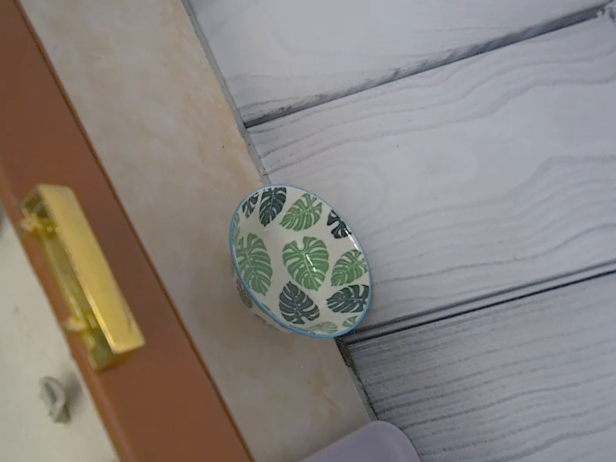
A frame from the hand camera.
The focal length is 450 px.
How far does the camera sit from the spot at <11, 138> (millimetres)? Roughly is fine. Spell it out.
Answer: Seventy-seven millimetres.
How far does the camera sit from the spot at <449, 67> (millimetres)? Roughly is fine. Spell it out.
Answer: Three hundred forty-three millimetres.
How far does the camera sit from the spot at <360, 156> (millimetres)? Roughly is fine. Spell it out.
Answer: Three hundred eighty-three millimetres.
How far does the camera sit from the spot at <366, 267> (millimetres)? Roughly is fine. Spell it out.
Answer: Three hundred eighty millimetres.
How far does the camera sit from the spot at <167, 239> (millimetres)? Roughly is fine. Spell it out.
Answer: Three hundred fifty-one millimetres.
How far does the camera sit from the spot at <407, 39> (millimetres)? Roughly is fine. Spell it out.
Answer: Three hundred fifty-nine millimetres.
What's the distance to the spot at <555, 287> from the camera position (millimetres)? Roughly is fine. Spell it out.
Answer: Three hundred twenty-four millimetres.
